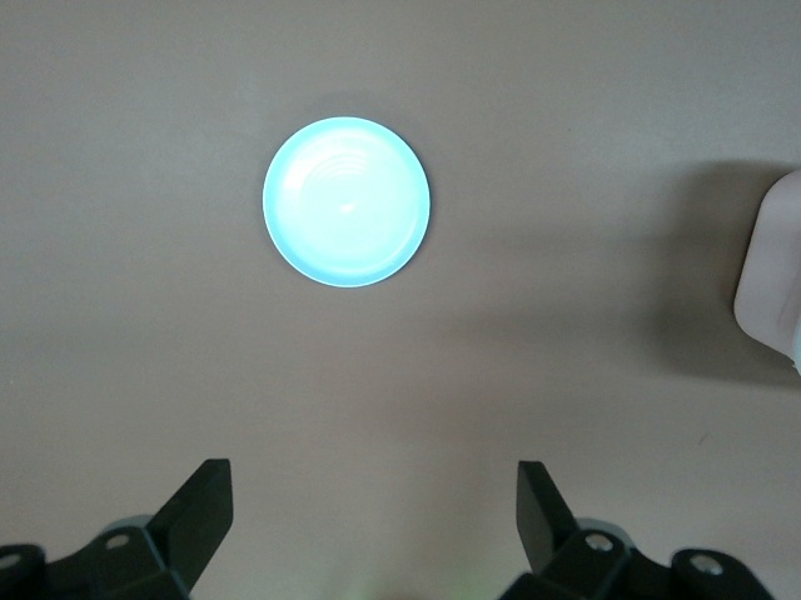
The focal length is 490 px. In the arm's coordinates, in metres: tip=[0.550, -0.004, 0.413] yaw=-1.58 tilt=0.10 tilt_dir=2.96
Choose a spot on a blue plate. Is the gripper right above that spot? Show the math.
Blue plate: at (346, 186)
Spot straight below the gripper: (402, 291)
Gap right in the image: about -0.060 m
Gap up in the image: about 0.122 m
Image right, in the arm's axes = (cos(yaw), sin(yaw)) = (cos(-1.58), sin(-1.58)) = (-0.009, -1.000)
Image up, in the arm's axes = (-sin(yaw), cos(yaw)) = (1.000, -0.009)
Move = gap right * image right + gap up * image up = -0.060 * (-0.009, -1.000) + 0.122 * (1.000, -0.009) = (0.123, 0.059) m
Goal = tip + move = (0.550, -0.004) + (0.123, 0.059) = (0.673, 0.055) m
Distance to move = sqrt(0.123^2 + 0.059^2) = 0.136 m
Lined up (within 0.02 m)? 0.136 >= 0.02, so no
